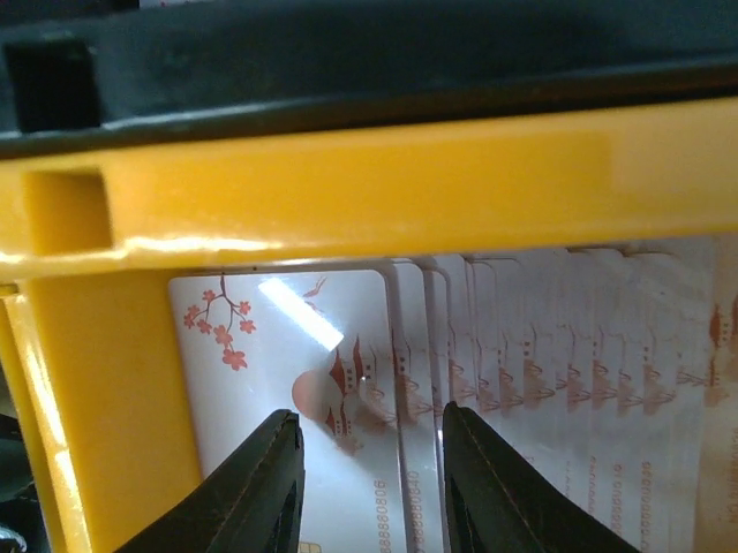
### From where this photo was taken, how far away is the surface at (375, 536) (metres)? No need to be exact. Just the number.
0.11

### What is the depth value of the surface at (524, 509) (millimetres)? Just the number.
57

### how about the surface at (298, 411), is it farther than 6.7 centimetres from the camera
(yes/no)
Yes.

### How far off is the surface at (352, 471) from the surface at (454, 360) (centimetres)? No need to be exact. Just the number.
4

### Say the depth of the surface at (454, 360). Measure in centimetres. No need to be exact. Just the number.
10

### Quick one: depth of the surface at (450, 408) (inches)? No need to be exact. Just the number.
4

